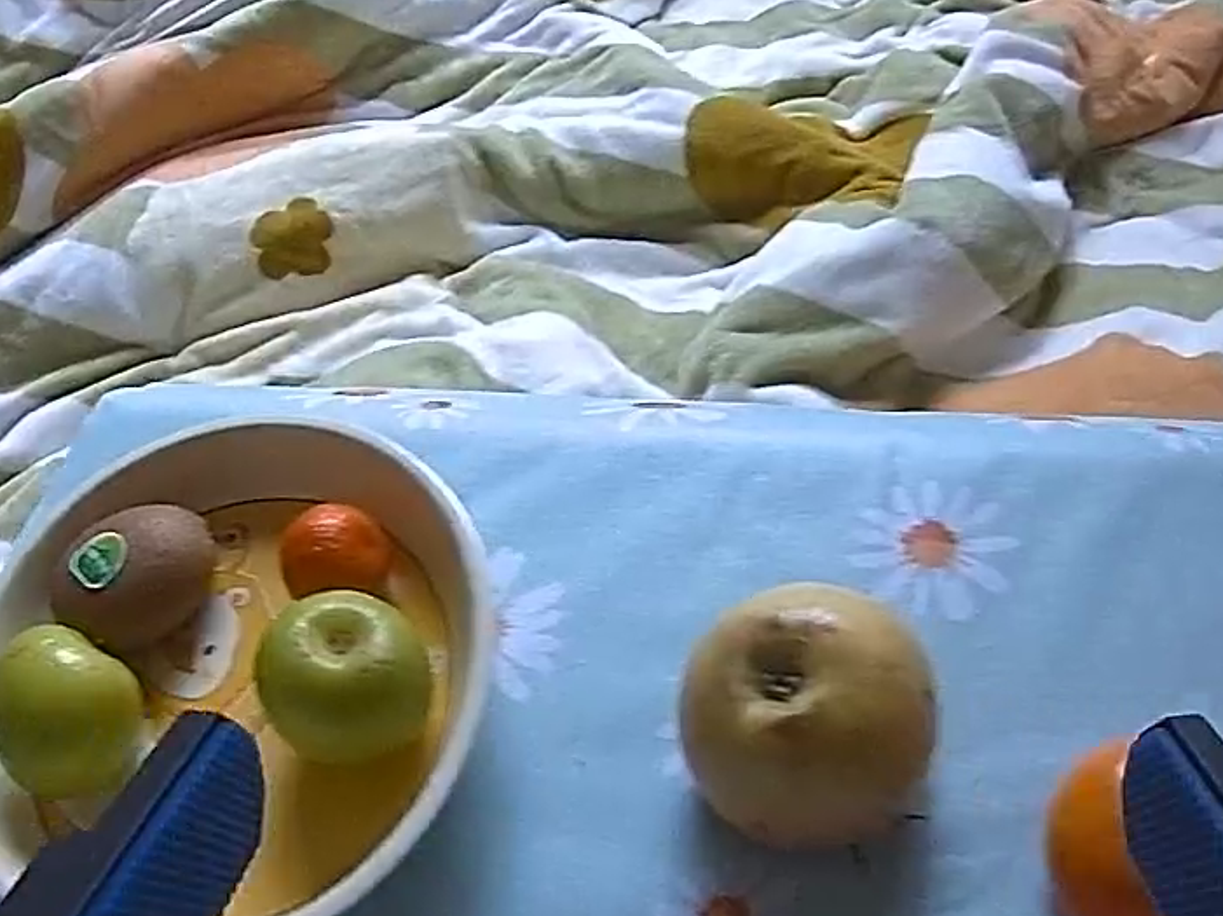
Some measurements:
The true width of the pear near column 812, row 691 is 6.5cm.
